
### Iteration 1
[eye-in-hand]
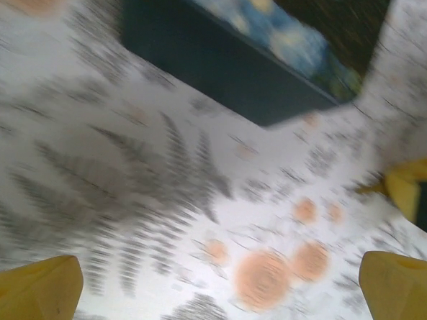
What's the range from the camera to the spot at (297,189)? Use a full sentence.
The range from the camera to the spot at (297,189) is 206mm.
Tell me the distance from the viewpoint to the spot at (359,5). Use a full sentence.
The picture puts the spot at (359,5) at a depth of 139mm.

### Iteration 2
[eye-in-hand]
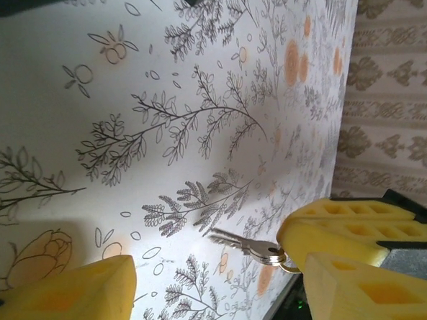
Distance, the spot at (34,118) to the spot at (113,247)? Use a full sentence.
The distance of the spot at (34,118) from the spot at (113,247) is about 54mm.
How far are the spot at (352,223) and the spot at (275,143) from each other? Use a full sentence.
Measured in 3D, the distance from the spot at (352,223) to the spot at (275,143) is 126mm.

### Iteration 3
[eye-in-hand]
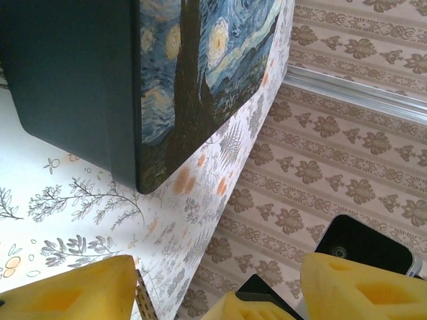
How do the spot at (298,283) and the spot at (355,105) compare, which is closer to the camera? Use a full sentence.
In the depth comparison of the spot at (298,283) and the spot at (355,105), the closer one is the spot at (298,283).

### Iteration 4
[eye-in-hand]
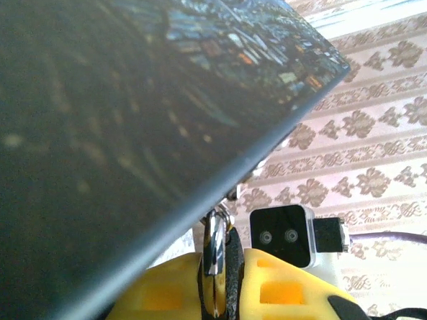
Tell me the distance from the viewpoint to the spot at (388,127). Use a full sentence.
From the viewpoint of this photo, the spot at (388,127) is 645mm away.
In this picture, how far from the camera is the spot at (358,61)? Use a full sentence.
The spot at (358,61) is at a depth of 683mm.
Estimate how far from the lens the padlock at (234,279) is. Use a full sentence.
In camera coordinates, the padlock at (234,279) has a depth of 74mm.
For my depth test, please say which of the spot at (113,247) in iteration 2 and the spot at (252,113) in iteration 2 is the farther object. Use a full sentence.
Of the spot at (113,247) in iteration 2 and the spot at (252,113) in iteration 2, the more remote from the camera is the spot at (252,113) in iteration 2.

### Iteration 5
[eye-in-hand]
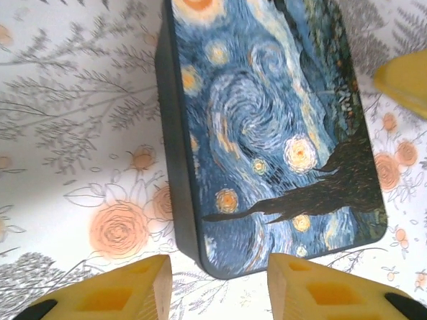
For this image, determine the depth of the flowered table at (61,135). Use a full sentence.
The camera is separated from the flowered table at (61,135) by 198mm.
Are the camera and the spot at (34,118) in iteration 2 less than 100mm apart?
yep
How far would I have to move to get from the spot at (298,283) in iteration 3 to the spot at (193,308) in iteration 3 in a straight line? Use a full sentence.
The 3D distance between the spot at (298,283) in iteration 3 and the spot at (193,308) in iteration 3 comes to 265mm.
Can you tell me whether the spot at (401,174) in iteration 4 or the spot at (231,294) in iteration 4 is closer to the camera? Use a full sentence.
Of the spot at (401,174) in iteration 4 and the spot at (231,294) in iteration 4, the lower depth value goes to the spot at (231,294) in iteration 4.
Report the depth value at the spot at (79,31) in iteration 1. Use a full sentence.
The camera is separated from the spot at (79,31) in iteration 1 by 167mm.
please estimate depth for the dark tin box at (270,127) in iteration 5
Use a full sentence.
The estimated depth of the dark tin box at (270,127) in iteration 5 from the camera is 164mm.
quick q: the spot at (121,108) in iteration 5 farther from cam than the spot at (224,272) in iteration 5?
yep
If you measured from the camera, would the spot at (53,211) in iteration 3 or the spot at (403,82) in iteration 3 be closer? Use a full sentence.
Of the spot at (53,211) in iteration 3 and the spot at (403,82) in iteration 3, the lower depth value goes to the spot at (53,211) in iteration 3.
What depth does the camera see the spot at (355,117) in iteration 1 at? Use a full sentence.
The spot at (355,117) in iteration 1 lies at roughly 230mm from the camera.
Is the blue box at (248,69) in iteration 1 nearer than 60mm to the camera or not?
nope
